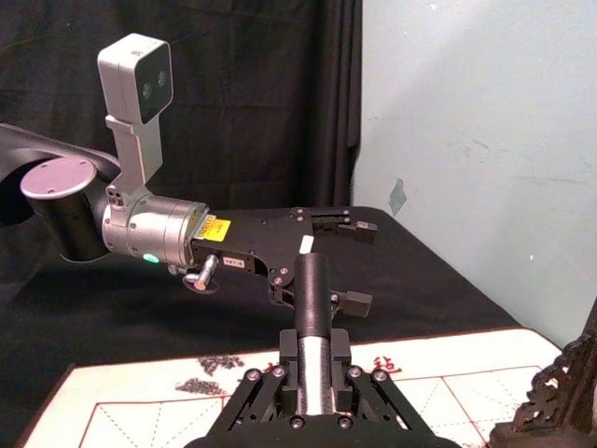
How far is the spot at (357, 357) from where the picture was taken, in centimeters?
36.8 cm
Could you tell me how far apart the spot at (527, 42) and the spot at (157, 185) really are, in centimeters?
73.6 cm
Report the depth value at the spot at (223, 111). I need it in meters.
0.853 m
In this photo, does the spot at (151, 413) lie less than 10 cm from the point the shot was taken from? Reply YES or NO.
NO
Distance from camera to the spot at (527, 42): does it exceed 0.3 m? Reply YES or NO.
YES
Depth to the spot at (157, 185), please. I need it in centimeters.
84.6 cm
